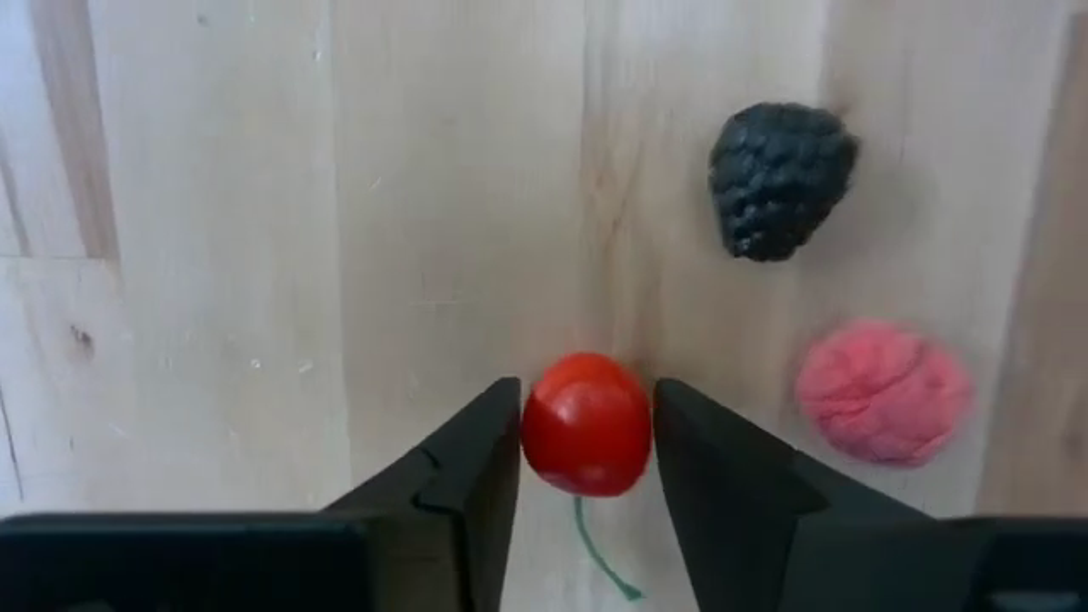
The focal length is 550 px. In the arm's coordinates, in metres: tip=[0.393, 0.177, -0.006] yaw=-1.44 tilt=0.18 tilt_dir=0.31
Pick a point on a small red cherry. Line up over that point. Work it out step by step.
Small red cherry: pixel (587, 427)
Going straight down, the gripper lands at: (599, 407)
Error right in the image ≈ -0.003 m
Error up in the image ≈ 0.001 m
Image right, in the arm's axes = (cos(yaw), sin(yaw)) = (cos(-1.44), sin(-1.44)) = (0.130, -0.991)
Image up, in the arm's axes = (-sin(yaw), cos(yaw)) = (0.991, 0.130)
Move = error right · image right + error up · image up = -0.003 · (0.130, -0.991) + 0.001 · (0.991, 0.130) = (0.001, 0.003) m
New position = tip + move = (0.393, 0.177) + (0.001, 0.003) = (0.394, 0.180) m
Length of the move = √(0.001² + 0.003²) = 0.003 m
Lined up already (within 0.02 m)? 0.003 < 0.02, so yes
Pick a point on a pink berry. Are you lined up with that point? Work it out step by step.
Pink berry: pixel (883, 391)
Going straight down, the gripper lands at: (599, 407)
Error right in the image ≈ 0.047 m
Error up in the image ≈ 0.008 m
Image right, in the arm's axes = (cos(yaw), sin(yaw)) = (cos(-1.44), sin(-1.44)) = (0.130, -0.991)
Image up, in the arm's axes = (-sin(yaw), cos(yaw)) = (0.991, 0.130)
Move = error right · image right + error up · image up = 0.047 · (0.130, -0.991) + 0.008 · (0.991, 0.130) = (0.014, -0.046) m
New position = tip + move = (0.393, 0.177) + (0.014, -0.046) = (0.407, 0.131) m
Length of the move = √(0.014² + (-0.046)²) = 0.048 m
Lined up (within 0.02 m)? 0.048 ≥ 0.02, so no
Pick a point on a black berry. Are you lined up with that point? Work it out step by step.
Black berry: pixel (781, 177)
Going straight down, the gripper lands at: (599, 407)
Error right in the image ≈ 0.029 m
Error up in the image ≈ 0.044 m
Image right, in the arm's axes = (cos(yaw), sin(yaw)) = (cos(-1.44), sin(-1.44)) = (0.130, -0.991)
Image up, in the arm's axes = (-sin(yaw), cos(yaw)) = (0.991, 0.130)
Move = error right · image right + error up · image up = 0.029 · (0.130, -0.991) + 0.044 · (0.991, 0.130) = (0.047, -0.023) m
New position = tip + move = (0.393, 0.177) + (0.047, -0.023) = (0.440, 0.154) m
Length of the move = √(0.047² + (-0.023)²) = 0.052 m
Lined up (within 0.02 m)? 0.052 ≥ 0.02, so no
